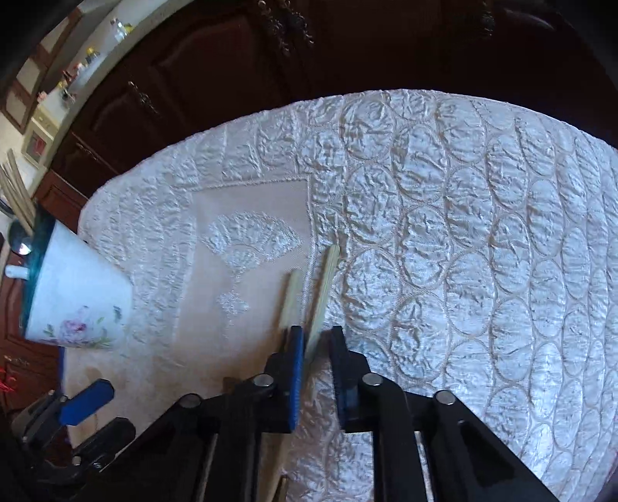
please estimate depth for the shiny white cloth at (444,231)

4.4 in

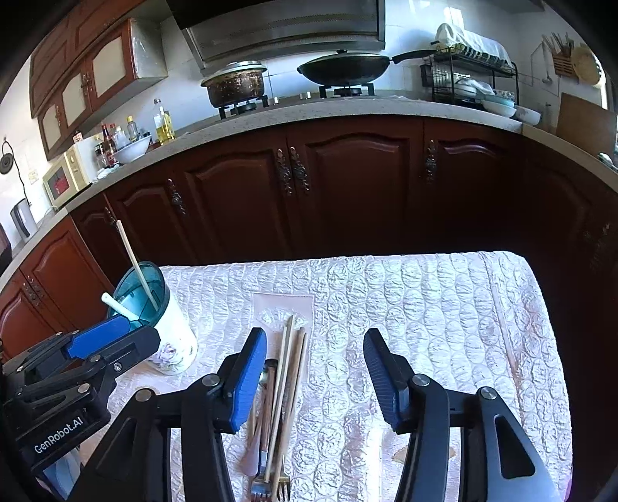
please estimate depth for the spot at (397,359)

3.6 in

